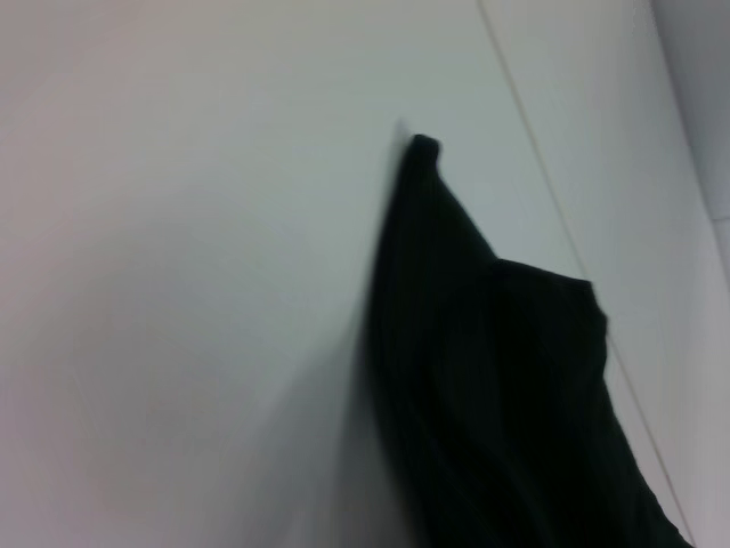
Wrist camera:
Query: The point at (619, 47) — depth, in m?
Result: Approximately 0.65 metres
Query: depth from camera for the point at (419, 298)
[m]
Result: Approximately 0.24 metres
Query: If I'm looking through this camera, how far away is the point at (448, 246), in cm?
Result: Approximately 26 centimetres
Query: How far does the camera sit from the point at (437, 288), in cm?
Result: Approximately 25 centimetres
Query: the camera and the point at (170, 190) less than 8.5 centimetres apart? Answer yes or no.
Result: No
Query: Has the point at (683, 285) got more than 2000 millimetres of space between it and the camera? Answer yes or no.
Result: No
